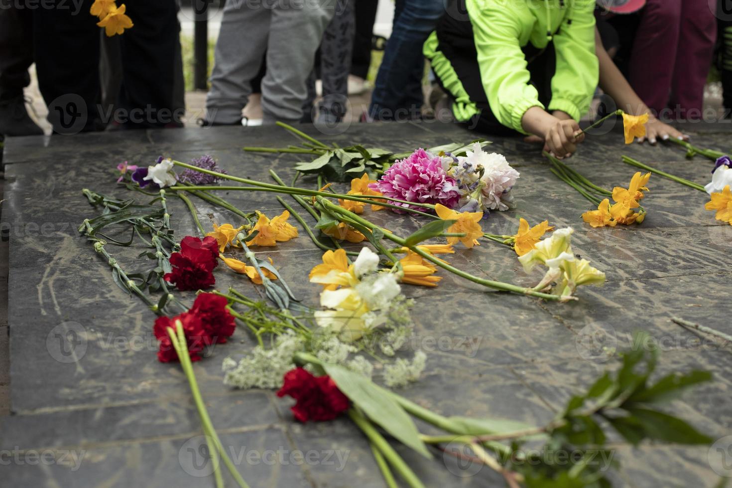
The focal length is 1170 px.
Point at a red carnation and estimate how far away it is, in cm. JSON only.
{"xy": [313, 396], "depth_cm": 112.8}
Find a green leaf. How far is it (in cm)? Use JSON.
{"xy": [378, 405], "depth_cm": 110.3}
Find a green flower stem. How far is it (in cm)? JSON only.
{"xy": [436, 260], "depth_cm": 133.8}
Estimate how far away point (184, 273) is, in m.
1.356
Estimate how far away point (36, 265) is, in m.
1.457
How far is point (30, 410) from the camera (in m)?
1.154
